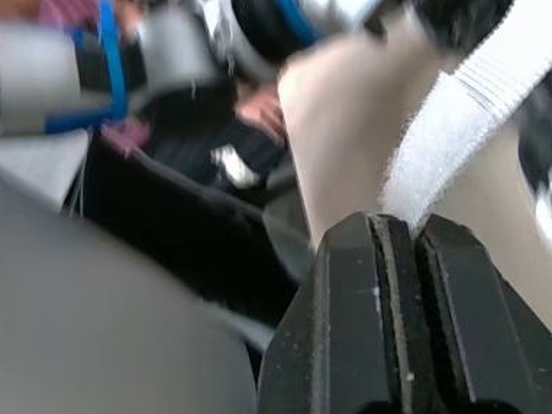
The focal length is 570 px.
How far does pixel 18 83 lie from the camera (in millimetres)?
328

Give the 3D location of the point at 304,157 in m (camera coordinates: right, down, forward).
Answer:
(0.021, -0.034, 0.382)

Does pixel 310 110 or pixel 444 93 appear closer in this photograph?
pixel 444 93

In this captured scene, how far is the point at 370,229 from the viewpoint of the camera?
0.08 m

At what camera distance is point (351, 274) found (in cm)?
6.8

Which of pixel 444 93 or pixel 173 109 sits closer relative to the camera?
pixel 444 93

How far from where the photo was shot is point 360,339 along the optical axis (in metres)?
0.06

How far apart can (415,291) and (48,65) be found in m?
0.32

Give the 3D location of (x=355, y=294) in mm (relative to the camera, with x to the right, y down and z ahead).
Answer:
(9, 10, 65)

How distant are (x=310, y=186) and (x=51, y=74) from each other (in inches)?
6.50

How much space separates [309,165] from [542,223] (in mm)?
185

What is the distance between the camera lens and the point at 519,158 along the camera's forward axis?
9.00 inches

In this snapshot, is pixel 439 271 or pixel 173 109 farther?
pixel 173 109

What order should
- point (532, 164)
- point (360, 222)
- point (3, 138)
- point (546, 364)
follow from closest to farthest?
point (546, 364)
point (360, 222)
point (532, 164)
point (3, 138)

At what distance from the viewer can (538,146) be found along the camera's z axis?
8.42 inches

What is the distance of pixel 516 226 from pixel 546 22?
0.16 m

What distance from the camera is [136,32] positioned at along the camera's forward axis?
1.160 feet

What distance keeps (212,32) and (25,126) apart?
0.399ft

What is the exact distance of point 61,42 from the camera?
13.47 inches

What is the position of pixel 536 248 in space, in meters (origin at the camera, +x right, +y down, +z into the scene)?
(0.101, 0.016, 0.209)

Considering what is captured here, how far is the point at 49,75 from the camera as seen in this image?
334 millimetres

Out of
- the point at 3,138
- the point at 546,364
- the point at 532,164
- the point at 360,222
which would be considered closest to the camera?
the point at 546,364
